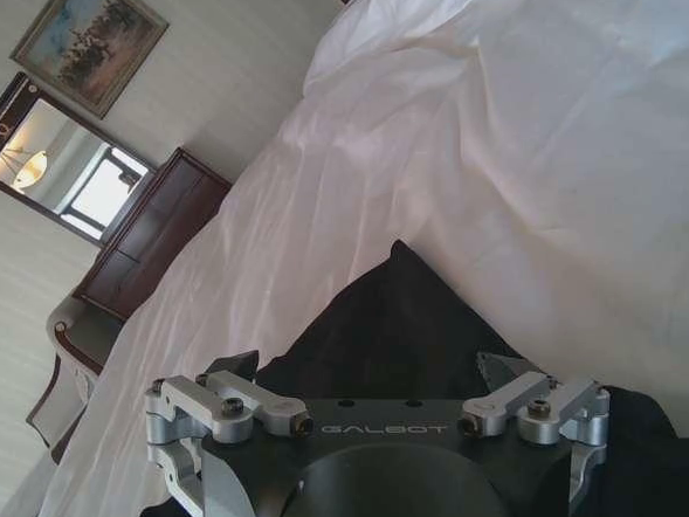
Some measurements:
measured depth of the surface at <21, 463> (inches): 136.7
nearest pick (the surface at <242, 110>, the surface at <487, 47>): surface at <487, 47>
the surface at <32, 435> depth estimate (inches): 135.8
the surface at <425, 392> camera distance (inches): 10.4
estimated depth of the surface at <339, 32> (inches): 44.8
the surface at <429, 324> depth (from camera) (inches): 11.5
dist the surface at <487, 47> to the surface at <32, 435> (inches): 165.6
